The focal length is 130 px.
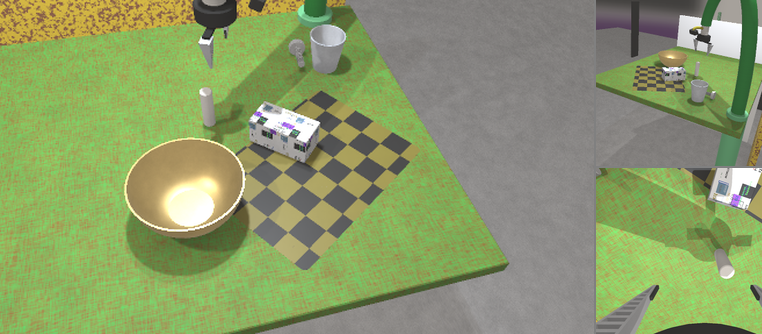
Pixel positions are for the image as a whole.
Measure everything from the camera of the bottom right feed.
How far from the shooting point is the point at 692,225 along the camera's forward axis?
0.26 meters

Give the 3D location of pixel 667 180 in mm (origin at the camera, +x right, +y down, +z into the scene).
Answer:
(-20, -129, 241)

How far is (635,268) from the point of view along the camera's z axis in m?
0.31

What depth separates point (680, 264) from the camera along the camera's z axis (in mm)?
291

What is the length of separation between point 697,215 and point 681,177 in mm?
72

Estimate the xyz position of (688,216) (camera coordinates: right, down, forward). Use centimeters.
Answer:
(2.1, -6.9, 25.4)

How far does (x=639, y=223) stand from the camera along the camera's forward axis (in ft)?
0.91

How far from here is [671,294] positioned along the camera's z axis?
323 millimetres

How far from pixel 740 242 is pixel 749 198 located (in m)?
0.10

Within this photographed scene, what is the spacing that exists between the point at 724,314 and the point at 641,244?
270 mm

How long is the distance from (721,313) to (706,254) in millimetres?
170

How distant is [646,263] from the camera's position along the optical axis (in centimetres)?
30.4

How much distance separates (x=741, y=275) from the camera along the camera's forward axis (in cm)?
27.6

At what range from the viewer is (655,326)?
0.36 metres
